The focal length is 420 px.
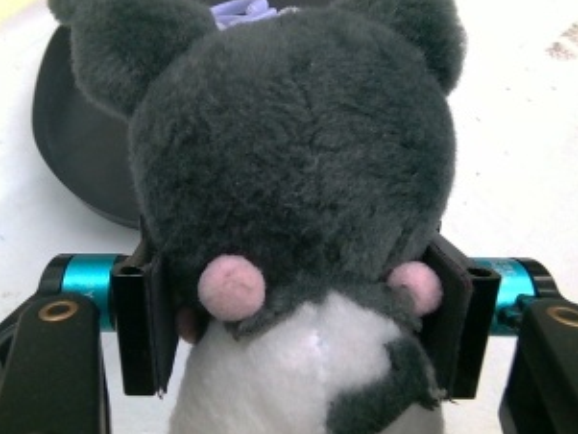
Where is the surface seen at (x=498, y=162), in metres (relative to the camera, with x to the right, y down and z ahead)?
(0.156, -0.041, 0.330)

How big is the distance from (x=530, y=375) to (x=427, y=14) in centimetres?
6.4

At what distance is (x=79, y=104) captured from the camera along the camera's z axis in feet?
0.825

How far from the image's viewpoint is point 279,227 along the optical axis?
70 millimetres

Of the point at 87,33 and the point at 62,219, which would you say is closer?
the point at 87,33

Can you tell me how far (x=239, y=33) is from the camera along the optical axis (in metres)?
0.072

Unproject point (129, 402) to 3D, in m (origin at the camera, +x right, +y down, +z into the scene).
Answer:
(-0.089, 0.104, 0.223)

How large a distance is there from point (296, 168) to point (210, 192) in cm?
1.5

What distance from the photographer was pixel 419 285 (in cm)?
7.9

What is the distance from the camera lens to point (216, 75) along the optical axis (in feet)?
0.228

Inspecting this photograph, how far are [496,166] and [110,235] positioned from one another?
28.0 centimetres

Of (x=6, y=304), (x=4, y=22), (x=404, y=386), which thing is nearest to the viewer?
(x=404, y=386)

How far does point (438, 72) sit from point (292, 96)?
3.2 cm

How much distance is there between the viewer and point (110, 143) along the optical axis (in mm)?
252

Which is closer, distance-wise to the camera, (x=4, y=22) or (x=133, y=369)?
(x=133, y=369)

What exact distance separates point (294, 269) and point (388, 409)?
0.026 metres

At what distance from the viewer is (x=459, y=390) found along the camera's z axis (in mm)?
83

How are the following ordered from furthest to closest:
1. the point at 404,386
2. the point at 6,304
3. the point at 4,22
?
the point at 4,22 > the point at 6,304 > the point at 404,386

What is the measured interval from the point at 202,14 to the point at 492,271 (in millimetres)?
72

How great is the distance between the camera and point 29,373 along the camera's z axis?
0.168 feet

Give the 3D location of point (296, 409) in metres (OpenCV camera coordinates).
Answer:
(0.001, 0.030, 0.064)

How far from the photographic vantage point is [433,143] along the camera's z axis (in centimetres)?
7.5
